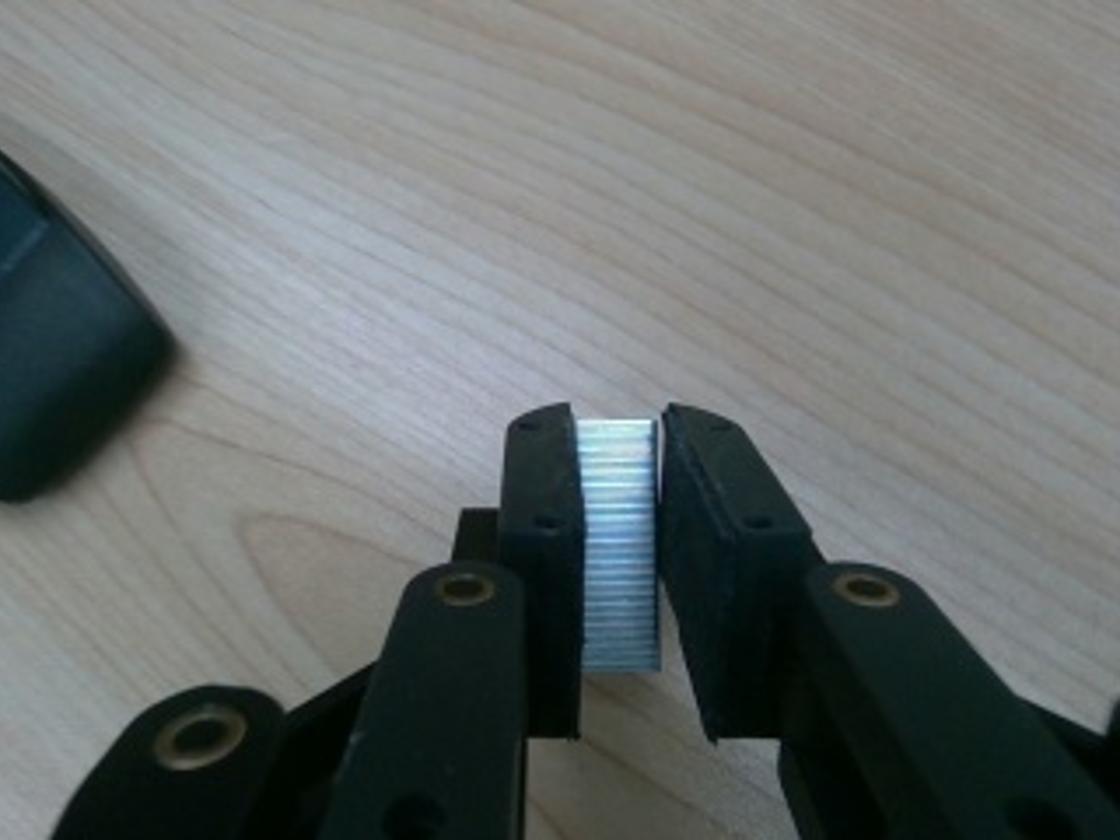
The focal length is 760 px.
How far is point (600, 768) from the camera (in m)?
0.12
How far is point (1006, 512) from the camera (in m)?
0.13
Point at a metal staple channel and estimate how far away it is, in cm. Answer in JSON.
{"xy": [617, 442], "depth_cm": 10.1}
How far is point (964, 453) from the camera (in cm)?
13.1
